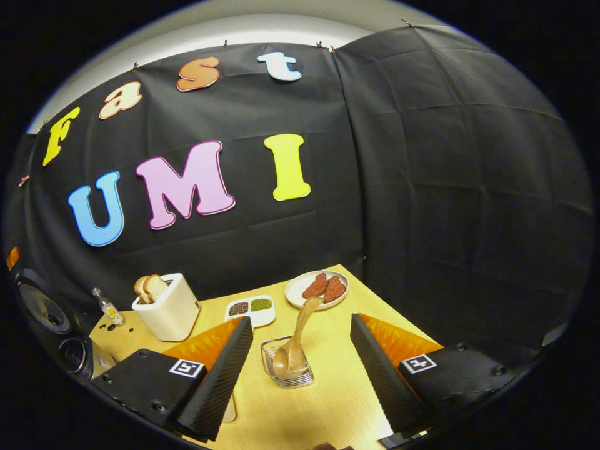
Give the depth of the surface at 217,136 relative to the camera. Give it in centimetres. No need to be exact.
Roughly 65 centimetres.

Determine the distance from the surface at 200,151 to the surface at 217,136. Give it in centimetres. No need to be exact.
The distance is about 9 centimetres.

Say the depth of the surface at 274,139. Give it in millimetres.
Roughly 739 millimetres.

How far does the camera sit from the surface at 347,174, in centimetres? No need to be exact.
Estimated at 91 centimetres.

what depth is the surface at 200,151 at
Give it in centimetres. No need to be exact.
About 64 centimetres from the camera.

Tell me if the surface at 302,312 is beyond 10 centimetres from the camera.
yes

